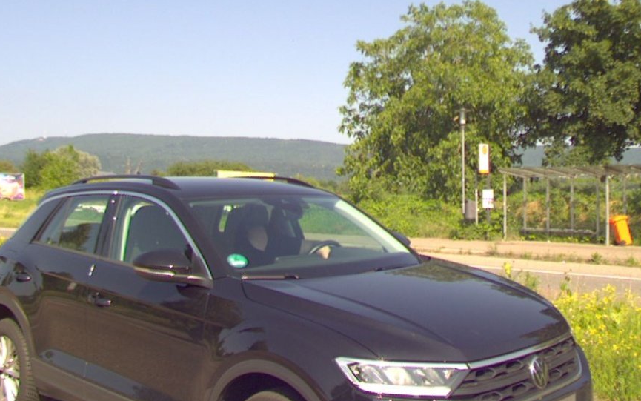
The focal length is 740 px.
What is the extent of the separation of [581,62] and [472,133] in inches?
217

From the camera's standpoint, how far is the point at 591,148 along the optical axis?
2982 cm

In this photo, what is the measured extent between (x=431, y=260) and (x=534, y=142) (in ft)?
94.7

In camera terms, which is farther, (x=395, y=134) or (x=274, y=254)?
(x=395, y=134)

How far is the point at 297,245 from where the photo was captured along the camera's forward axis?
5003mm

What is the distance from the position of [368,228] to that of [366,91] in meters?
32.0

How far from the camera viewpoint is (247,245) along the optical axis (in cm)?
472

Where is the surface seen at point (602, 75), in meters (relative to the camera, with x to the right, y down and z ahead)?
(12.32, -5.25, 31.31)

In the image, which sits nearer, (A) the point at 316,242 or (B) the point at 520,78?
(A) the point at 316,242

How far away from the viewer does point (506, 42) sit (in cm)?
3311

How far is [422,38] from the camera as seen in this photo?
33788 millimetres

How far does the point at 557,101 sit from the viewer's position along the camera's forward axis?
30.9 meters

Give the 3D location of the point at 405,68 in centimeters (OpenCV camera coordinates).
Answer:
(407, -605, 3439)

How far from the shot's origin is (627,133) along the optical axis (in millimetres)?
29552

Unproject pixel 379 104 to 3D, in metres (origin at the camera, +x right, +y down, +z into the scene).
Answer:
(2.90, -4.47, 35.40)

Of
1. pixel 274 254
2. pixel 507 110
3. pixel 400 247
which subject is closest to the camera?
pixel 400 247

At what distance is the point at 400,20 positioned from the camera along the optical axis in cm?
3509

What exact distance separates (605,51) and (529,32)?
4.35 meters

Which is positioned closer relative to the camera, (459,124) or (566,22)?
(566,22)

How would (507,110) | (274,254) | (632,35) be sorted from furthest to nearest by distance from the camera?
(507,110), (632,35), (274,254)

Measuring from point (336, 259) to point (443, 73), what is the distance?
87.5 feet

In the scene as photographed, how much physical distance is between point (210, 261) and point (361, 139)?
32.4 m

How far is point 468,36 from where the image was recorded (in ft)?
110
